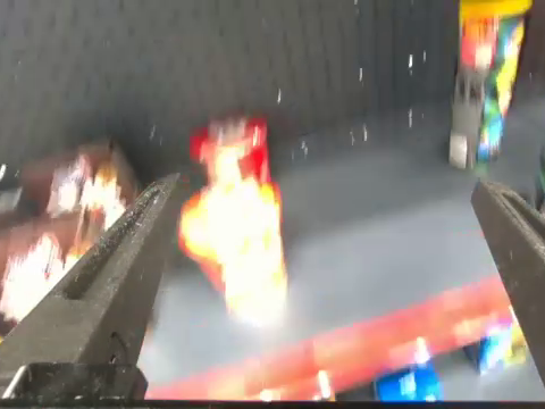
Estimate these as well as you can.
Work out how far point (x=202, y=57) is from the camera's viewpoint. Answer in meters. 0.465
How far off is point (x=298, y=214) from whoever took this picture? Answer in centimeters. 47.7
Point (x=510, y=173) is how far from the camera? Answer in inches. 18.3
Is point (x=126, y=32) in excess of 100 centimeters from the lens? No.
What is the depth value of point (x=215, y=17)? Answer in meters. 0.444
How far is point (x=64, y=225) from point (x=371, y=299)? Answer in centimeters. 27.0
